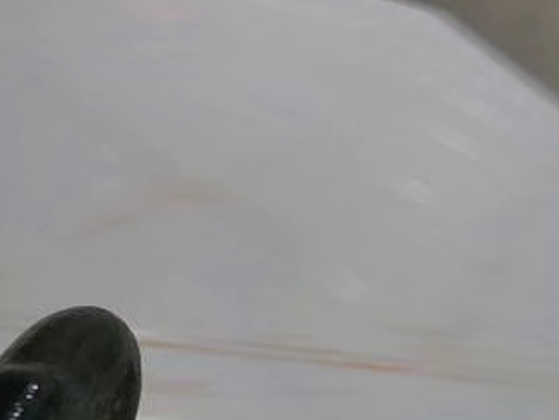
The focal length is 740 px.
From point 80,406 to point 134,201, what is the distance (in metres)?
0.17

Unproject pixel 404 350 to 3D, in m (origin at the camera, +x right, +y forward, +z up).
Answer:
(0.037, 0.213, -0.041)

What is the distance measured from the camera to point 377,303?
0.23 metres

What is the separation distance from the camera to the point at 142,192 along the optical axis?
0.25 meters

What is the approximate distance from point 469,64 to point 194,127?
1.456ft

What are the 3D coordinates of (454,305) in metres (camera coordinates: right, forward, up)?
(0.061, 0.249, -0.033)

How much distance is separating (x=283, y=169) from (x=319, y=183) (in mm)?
16

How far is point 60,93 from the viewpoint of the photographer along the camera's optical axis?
0.30 metres

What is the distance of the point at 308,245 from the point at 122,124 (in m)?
0.10

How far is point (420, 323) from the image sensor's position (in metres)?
0.23

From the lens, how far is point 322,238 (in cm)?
26.3

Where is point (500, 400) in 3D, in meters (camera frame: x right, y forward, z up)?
(0.063, 0.204, -0.055)

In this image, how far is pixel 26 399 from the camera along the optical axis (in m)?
0.07

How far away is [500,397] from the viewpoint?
20.6cm

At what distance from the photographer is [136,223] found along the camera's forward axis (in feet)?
0.75

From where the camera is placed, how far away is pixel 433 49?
0.70 m
